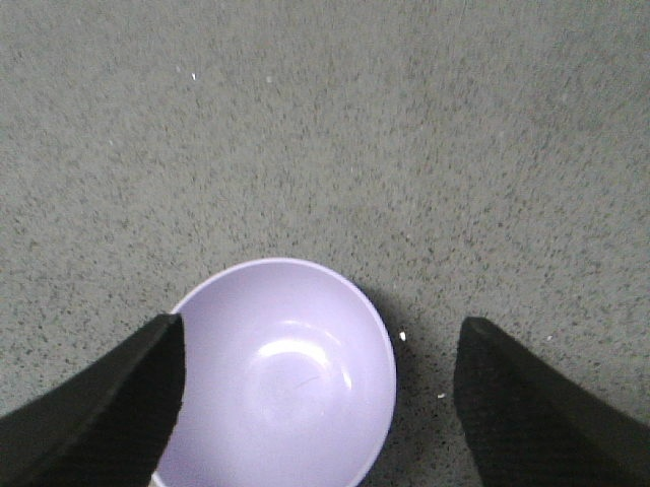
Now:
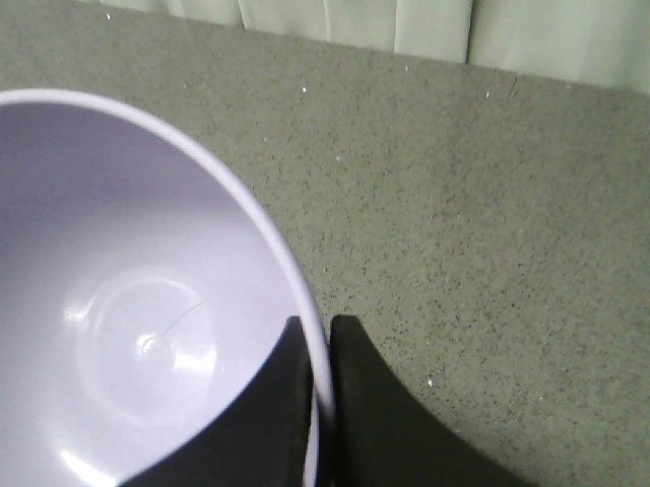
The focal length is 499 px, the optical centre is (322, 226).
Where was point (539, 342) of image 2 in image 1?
[539, 266]
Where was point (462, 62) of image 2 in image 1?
out of view
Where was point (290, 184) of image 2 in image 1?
[212, 117]
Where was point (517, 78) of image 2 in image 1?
out of view
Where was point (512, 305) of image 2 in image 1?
[499, 226]
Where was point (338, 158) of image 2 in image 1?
[269, 79]
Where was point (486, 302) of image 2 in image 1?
[466, 226]
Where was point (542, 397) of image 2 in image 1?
[551, 336]
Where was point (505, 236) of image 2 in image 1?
[482, 143]
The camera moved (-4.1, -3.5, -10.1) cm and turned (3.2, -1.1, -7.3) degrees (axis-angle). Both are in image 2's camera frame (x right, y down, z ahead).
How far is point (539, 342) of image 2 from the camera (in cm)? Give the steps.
In image 1: (539, 266)
Lens distortion: small
Corrected for the turn = (539, 266) rotated by (-3.2, 1.1, 7.3) degrees = (543, 323)
Parallax in y = 323 − 342 = -19 px
Pixels from centre = 323 − 226 = 97 px
Depth = (focal length × move down − pixels from centre × move ahead) / parallax = (499 × (-3.5) − 97 × (-10.1)) / (-19) = (-1746.5 − (-979.7)) / (-19) = -766.8 / (-19) = 40.4 cm
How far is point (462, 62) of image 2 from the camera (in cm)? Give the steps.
In image 1: out of view, so can't triangulate
Depth by eye ≈ 63.0 cm
